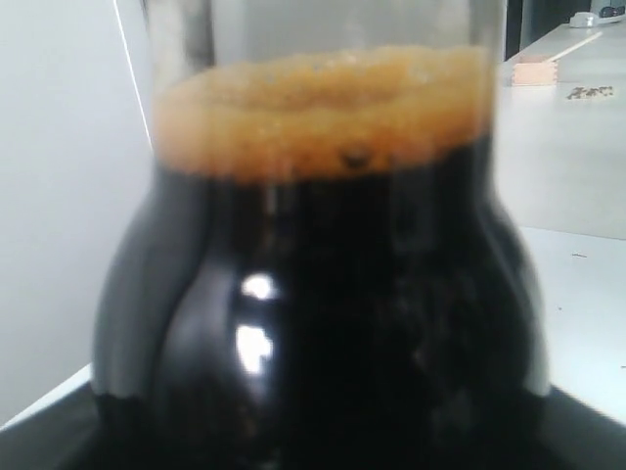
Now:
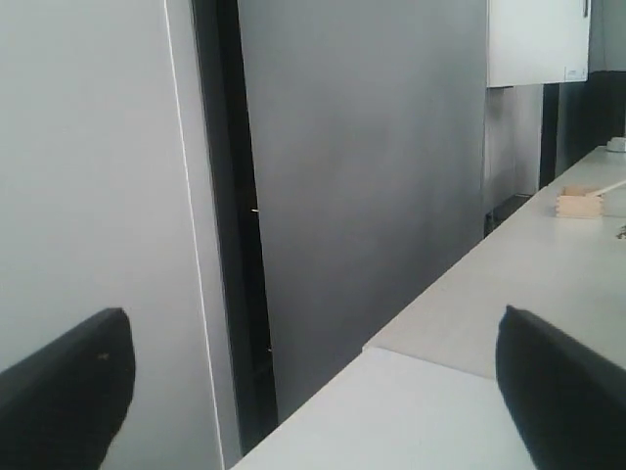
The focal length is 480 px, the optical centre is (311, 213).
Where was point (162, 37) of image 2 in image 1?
out of view
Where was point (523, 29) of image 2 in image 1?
out of view
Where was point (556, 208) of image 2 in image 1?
[512, 77]
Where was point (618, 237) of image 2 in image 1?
[568, 98]
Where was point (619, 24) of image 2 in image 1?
out of view
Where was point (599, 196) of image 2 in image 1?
[553, 61]
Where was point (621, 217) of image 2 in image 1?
[574, 82]
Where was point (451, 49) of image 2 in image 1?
out of view
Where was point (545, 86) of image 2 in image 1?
out of view
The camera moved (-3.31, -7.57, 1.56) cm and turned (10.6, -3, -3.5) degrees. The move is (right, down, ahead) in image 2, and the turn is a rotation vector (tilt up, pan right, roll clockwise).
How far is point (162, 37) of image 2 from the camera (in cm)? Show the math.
Match in image 1: out of view, so can't triangulate
Depth by eye: about 81.0 cm
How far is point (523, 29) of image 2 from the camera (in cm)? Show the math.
Match in image 1: out of view, so can't triangulate
Depth by eye: about 221.1 cm
